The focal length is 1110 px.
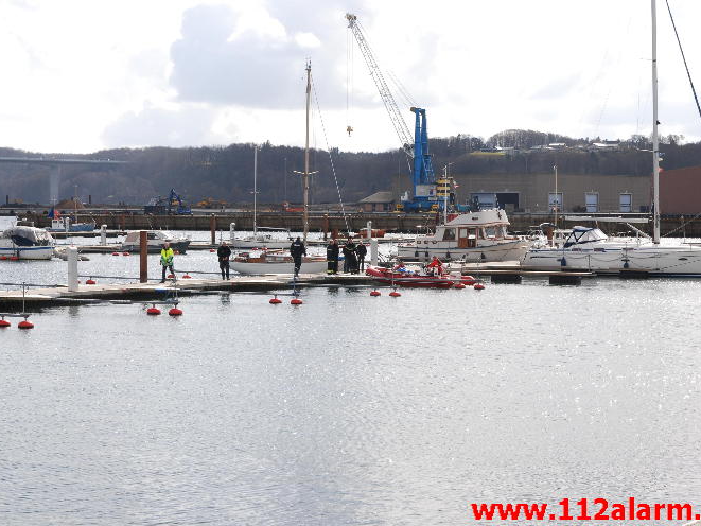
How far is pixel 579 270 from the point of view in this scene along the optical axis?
68.4m

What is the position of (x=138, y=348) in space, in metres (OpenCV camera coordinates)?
(-7.76, 3.12, 40.54)

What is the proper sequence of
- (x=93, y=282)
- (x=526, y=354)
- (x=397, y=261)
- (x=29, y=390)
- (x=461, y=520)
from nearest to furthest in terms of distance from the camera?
(x=461, y=520), (x=29, y=390), (x=526, y=354), (x=93, y=282), (x=397, y=261)

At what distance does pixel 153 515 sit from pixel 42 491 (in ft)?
9.16

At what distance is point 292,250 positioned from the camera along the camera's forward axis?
61.6 meters

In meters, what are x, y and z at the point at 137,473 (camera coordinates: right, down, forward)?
(-4.43, 4.37, 23.00)

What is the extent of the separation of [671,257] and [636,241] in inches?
165

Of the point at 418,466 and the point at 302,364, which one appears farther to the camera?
the point at 302,364

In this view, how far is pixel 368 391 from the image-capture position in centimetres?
3213

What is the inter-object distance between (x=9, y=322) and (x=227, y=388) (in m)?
17.2

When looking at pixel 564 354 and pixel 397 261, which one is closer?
pixel 564 354

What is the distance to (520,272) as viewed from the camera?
220 feet

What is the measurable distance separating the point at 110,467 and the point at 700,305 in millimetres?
40007

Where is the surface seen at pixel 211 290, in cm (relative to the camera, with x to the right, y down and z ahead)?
(-699, 136, 5576)

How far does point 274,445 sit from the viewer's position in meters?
25.6

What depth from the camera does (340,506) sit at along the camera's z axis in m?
21.0

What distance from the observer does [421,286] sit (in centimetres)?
6154

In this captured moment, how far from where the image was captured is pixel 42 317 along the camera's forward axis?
4852 centimetres

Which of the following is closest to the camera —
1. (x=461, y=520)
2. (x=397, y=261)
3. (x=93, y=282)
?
(x=461, y=520)

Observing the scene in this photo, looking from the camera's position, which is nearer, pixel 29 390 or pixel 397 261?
pixel 29 390

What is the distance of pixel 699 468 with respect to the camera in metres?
23.6

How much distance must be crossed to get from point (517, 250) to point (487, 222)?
122 inches

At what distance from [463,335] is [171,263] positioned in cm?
1864
